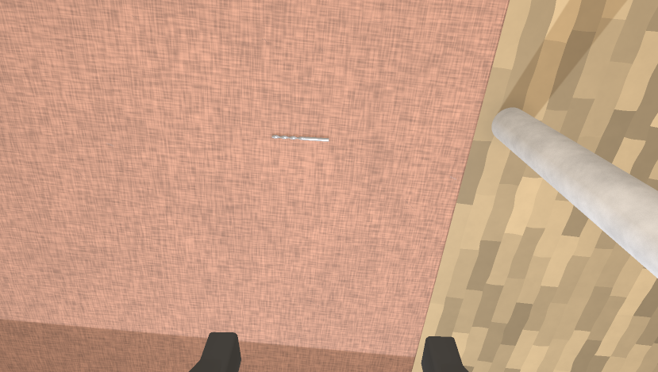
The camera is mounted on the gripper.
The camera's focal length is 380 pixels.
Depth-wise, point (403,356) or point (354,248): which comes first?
Point (354,248).
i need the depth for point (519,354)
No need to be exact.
135 centimetres.
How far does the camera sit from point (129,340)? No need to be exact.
49 centimetres.
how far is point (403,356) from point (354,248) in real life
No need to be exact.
18 centimetres.
